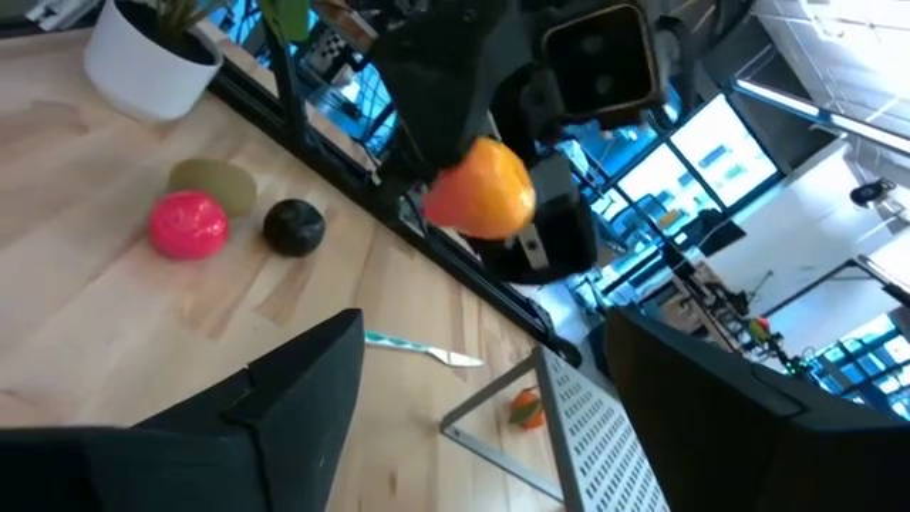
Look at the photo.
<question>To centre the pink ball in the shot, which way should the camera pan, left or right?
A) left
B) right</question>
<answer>A)</answer>
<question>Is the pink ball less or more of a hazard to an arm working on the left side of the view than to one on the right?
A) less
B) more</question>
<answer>B)</answer>
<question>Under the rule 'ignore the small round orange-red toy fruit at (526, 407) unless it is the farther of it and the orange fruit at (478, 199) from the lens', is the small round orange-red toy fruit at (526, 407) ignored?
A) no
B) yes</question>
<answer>A)</answer>
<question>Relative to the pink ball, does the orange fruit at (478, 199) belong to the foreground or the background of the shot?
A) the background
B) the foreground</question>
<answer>B)</answer>
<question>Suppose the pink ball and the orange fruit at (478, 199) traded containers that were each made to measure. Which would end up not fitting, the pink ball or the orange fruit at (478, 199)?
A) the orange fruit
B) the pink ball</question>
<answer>B)</answer>
